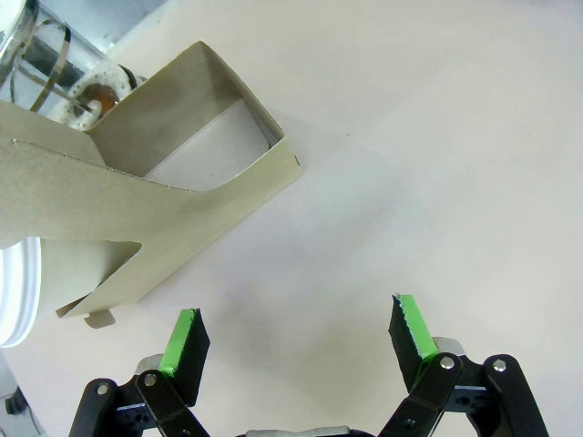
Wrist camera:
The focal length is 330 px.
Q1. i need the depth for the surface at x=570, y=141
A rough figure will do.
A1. Roughly 212 mm

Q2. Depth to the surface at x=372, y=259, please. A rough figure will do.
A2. Roughly 234 mm

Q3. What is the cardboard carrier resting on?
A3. A pale, whitish surface

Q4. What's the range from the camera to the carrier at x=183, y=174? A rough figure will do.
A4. Roughly 259 mm

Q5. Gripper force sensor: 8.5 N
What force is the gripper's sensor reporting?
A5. The gripper's force sensor reads 8.5 N.

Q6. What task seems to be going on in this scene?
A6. The robot seems to be working with a cardboard carrier, perhaps loading or unloading it.

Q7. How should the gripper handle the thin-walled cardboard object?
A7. Grip it gently by a wall or its handle so the cardboard doesn't crush or tear.

